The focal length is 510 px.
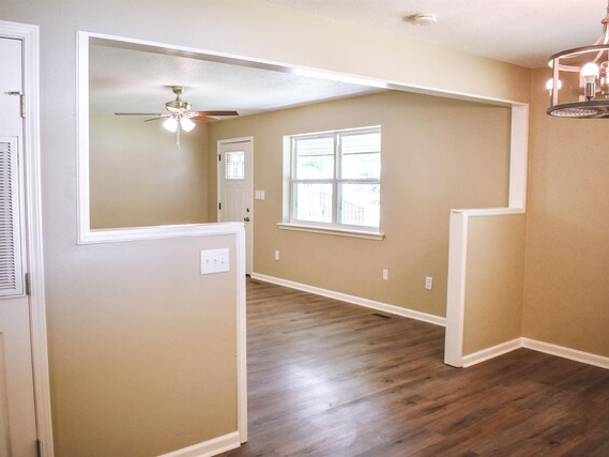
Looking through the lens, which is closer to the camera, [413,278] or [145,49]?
[145,49]

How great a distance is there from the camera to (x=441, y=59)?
357 cm

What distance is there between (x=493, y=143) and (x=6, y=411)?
13.4 feet

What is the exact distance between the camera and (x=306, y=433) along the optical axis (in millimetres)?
2890

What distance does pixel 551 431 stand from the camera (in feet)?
9.81

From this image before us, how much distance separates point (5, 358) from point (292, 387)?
1.92m

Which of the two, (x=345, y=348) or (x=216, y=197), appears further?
(x=216, y=197)

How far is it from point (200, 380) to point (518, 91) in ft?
10.9

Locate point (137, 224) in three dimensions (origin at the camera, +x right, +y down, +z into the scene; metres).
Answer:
(-2.51, -0.06, 7.65)

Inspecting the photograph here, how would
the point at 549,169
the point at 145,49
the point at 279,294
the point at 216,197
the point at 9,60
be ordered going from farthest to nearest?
the point at 216,197 > the point at 279,294 > the point at 549,169 > the point at 145,49 > the point at 9,60

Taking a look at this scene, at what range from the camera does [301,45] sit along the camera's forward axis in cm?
284

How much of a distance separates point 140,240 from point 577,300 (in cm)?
350

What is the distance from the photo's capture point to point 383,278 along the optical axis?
5.58 m

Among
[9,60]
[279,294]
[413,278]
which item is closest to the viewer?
[9,60]

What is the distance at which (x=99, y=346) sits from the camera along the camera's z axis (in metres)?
2.30

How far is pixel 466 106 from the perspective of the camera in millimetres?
4768

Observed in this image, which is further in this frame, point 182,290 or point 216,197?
point 216,197

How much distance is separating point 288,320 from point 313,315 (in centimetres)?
34

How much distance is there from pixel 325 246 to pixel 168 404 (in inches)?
152

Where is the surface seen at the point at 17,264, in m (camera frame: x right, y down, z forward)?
(-1.16, 0.15, 2.05)

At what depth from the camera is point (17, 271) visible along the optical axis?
6.72 feet

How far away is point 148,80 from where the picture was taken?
4.90m

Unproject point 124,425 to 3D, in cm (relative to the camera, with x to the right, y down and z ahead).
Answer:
(-85, 93, 241)
